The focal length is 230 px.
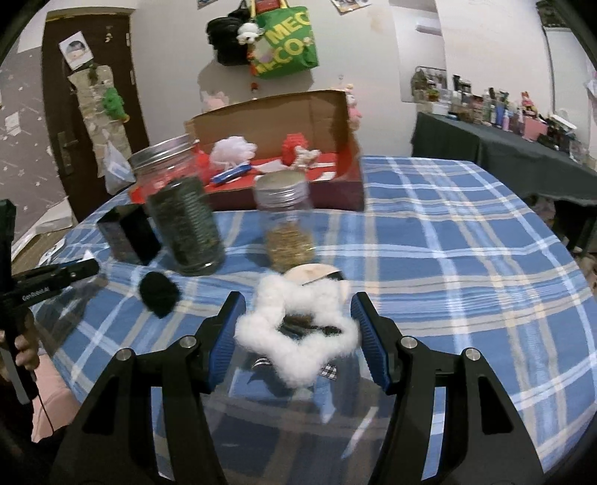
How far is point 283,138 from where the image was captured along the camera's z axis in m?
0.473

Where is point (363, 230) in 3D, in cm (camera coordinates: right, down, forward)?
(6.9, -0.8, 23.0)

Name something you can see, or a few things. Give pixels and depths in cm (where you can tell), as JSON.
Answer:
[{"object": "white fluffy star-shaped hair clip", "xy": [295, 332], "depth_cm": 11.0}, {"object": "clear plastic container", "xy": [289, 227]}, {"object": "black pompom", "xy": [159, 293], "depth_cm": 16.4}, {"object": "cardboard box", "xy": [284, 149], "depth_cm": 42.3}, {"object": "dark box", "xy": [129, 235], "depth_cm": 20.8}, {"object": "dark-filled glass jar", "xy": [185, 209]}]

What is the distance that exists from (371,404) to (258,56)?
4.173ft

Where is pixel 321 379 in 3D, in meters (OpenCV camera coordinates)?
(0.014, 0.083, 0.116)

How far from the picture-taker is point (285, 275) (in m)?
0.178

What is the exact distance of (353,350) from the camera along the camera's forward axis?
95mm

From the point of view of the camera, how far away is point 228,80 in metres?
1.108

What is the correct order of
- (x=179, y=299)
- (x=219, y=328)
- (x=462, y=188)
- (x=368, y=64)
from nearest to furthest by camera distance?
(x=219, y=328) < (x=179, y=299) < (x=462, y=188) < (x=368, y=64)

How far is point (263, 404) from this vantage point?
10.5 cm

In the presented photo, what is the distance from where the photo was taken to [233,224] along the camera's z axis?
0.876 feet

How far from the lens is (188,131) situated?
457mm

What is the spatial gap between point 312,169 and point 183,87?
1.383 meters

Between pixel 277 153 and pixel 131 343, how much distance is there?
0.460 metres

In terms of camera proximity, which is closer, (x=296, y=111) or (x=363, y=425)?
(x=363, y=425)

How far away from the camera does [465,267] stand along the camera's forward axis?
0.520 ft

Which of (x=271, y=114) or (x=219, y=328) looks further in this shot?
(x=271, y=114)

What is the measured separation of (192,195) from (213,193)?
0.099 m
